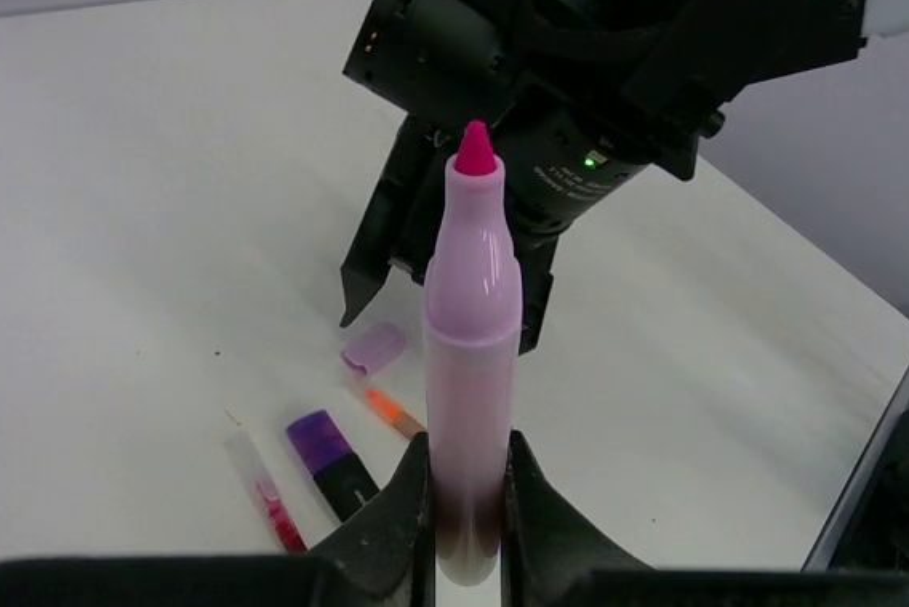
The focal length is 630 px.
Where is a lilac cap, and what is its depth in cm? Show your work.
Position in the image: (316, 438)
Edges: (298, 453), (337, 429)
Apparent size = √((337 − 298)² + (453 − 429)²) = 46 px
Physical size ≈ 2.5 cm
Depth = focal length × physical size ÷ apparent size = 630 × 2.5 ÷ 46 = 34.2 cm
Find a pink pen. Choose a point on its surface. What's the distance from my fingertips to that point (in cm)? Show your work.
Where the fingertips would meet: at (469, 445), depth ≈ 14.9 cm
Pink pen: at (472, 277), depth ≈ 8.4 cm
Ahead = object depth − fingertip depth = 8.4 − 14.9 = -6.5 cm
Right of the fingertips ≈ 0.1 cm
Down from the fingertips ≈ -3.0 cm
Distance = √(ahead² + right² + down²) = √((-6.5)² + 0.1² + (-3.0)²) = 7.2 cm
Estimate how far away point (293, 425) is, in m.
0.348
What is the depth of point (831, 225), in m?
0.695
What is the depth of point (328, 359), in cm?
39.3
